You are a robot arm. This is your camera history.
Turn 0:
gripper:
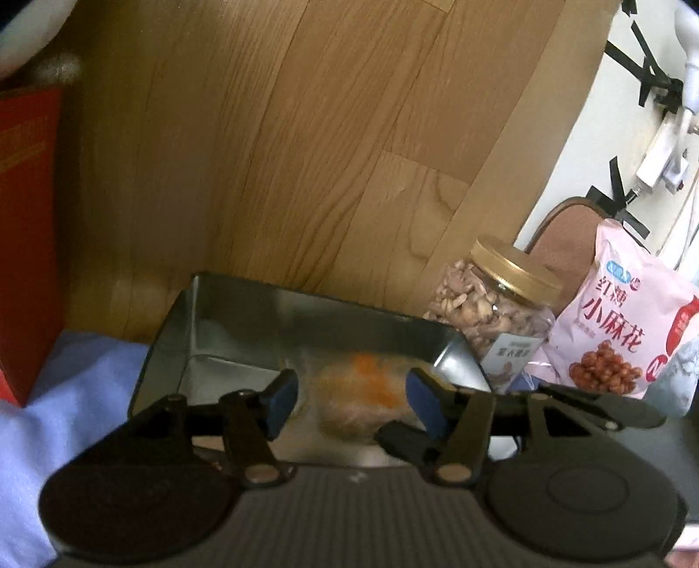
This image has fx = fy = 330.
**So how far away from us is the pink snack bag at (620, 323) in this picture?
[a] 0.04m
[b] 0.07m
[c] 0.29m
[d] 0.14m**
c

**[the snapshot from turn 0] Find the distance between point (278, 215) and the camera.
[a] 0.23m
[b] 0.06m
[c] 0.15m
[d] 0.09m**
a

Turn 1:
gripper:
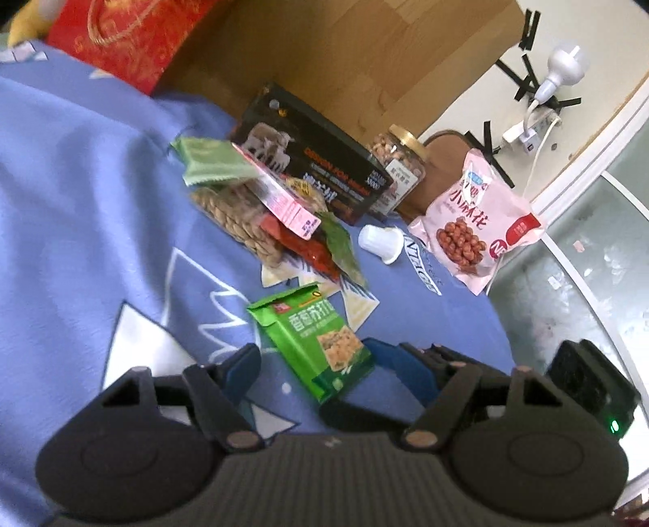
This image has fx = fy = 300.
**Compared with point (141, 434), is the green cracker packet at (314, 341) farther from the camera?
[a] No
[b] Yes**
b

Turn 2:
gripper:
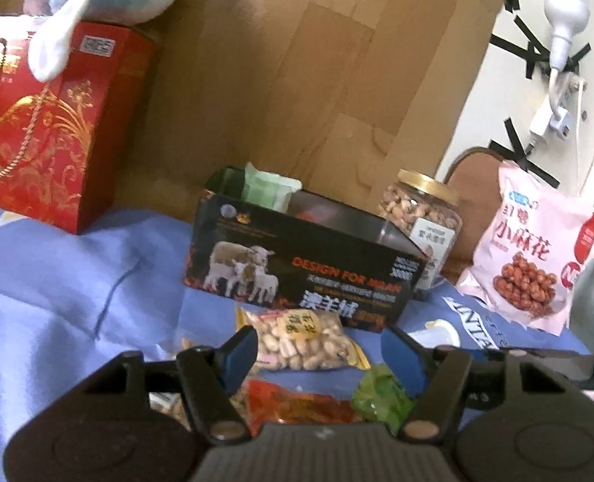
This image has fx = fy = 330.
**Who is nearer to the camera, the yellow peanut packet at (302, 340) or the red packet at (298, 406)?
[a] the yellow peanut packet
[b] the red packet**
b

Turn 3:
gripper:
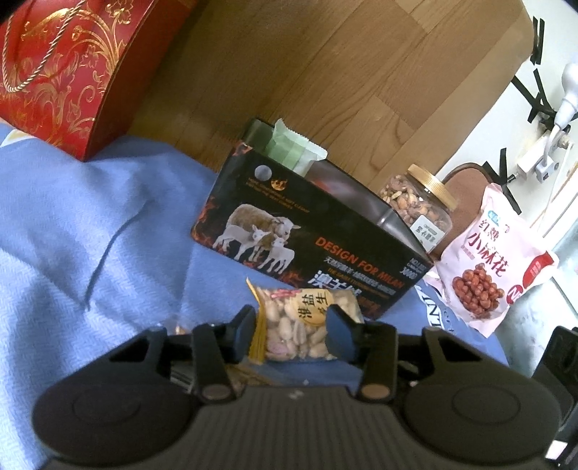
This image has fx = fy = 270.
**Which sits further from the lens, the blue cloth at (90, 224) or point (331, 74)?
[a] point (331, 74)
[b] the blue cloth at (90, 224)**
a

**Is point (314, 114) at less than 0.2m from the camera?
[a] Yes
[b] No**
b

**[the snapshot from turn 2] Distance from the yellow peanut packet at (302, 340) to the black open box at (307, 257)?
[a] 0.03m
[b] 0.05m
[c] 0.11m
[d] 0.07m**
d

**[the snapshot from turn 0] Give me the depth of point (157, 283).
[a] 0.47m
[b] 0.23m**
b

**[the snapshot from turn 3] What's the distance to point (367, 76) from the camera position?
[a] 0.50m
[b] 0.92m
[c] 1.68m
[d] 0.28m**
d

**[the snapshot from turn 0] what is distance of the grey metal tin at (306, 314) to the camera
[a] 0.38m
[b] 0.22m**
b

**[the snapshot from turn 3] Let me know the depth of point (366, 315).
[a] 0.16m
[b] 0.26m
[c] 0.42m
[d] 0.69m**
b

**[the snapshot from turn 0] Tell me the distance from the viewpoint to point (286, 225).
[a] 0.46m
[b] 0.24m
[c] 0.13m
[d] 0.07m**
b

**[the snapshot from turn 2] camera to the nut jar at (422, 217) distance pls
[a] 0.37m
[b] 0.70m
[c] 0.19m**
a

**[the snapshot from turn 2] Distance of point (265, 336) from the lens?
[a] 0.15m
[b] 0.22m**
b

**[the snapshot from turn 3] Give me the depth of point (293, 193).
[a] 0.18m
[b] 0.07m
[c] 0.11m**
a

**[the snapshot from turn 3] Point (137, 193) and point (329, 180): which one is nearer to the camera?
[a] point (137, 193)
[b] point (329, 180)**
a

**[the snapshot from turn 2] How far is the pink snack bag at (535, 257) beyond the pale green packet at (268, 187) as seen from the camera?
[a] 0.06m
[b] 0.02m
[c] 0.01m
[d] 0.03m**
a

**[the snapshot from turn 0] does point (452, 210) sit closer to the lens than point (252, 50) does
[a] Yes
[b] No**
b

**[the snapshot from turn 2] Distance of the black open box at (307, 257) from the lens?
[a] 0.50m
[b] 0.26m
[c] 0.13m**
b

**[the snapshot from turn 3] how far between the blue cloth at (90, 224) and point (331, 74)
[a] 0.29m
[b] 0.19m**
a

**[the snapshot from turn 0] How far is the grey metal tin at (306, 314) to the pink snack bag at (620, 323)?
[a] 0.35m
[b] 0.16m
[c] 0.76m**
a

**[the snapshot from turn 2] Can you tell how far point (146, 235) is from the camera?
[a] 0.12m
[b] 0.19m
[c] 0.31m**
c

